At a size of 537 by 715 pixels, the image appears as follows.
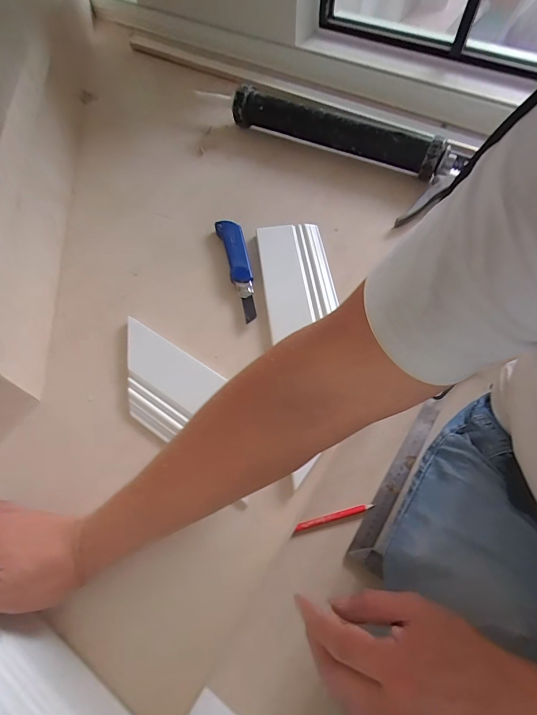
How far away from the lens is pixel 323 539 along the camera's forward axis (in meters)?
0.523

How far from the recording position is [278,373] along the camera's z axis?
0.281 metres

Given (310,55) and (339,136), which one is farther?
(310,55)

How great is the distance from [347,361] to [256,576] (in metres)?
0.253

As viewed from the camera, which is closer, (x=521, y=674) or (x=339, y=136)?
(x=521, y=674)

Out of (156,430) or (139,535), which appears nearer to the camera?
(139,535)

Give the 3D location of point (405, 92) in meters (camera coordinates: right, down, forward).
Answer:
(0.275, -0.533, 0.736)

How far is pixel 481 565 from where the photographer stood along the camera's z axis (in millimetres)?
359

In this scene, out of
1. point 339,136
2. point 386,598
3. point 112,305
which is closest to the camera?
point 386,598

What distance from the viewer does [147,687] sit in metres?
0.315

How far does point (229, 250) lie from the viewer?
550mm

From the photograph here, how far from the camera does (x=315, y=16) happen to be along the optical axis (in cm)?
78.5

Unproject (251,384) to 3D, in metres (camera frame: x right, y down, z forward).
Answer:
(-0.013, 0.021, 0.286)

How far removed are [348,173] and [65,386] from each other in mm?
565

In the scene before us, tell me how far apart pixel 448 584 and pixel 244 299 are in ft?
1.304

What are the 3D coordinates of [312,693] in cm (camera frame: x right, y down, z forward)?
(5.4, 41.6, 45.3)

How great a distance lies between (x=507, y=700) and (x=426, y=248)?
12.05 inches

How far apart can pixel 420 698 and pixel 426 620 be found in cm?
4.6

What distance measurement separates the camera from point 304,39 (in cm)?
78.0

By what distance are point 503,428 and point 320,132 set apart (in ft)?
1.815

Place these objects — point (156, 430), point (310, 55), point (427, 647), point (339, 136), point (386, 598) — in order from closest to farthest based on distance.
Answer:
point (427, 647), point (386, 598), point (156, 430), point (339, 136), point (310, 55)

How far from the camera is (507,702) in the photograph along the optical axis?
0.809 ft

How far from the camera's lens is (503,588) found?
13.68 inches
